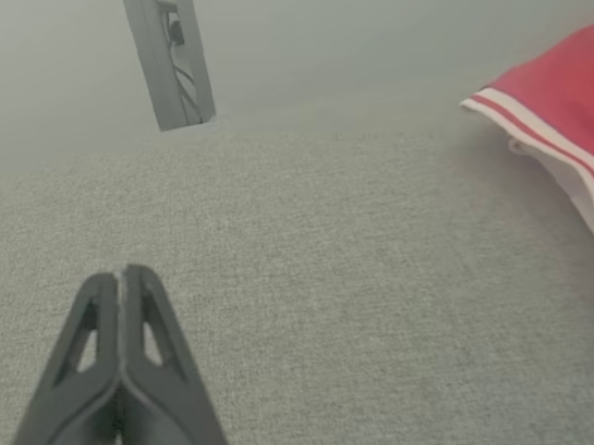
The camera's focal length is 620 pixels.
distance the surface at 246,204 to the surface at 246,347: 97 millimeters
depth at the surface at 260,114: 418 millimeters
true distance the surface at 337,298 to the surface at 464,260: 50 millimeters
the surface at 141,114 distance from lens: 697 millimeters
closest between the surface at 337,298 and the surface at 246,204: the surface at 337,298
